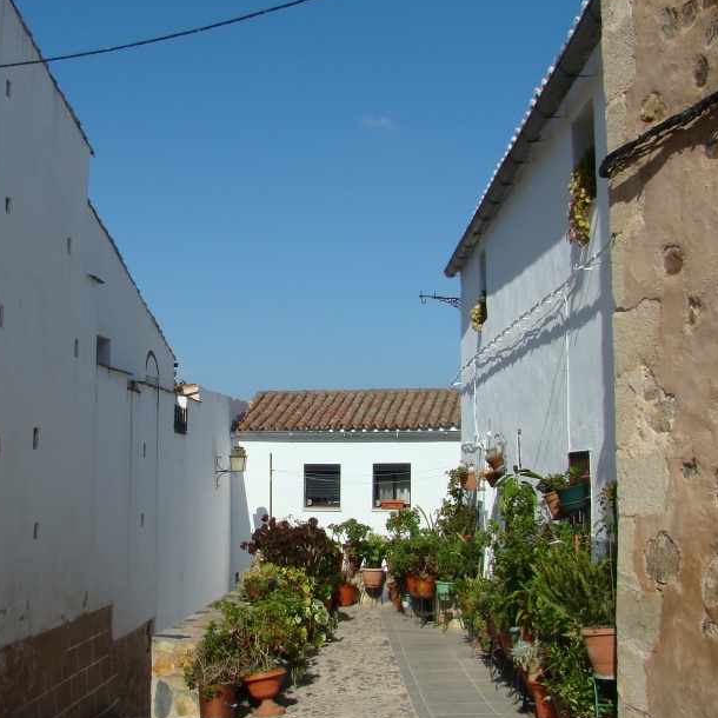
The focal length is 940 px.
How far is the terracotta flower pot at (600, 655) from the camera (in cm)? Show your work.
Endpoints: (599, 627), (600, 677)
Physical span ≈ 28.9 cm
Apparent span = √((600 − 599)² + (677 − 627)²) = 50 px
Distance from the camera = focal length × physical span ÷ apparent span = 940 × 28.9 ÷ 50 = 543.3 cm
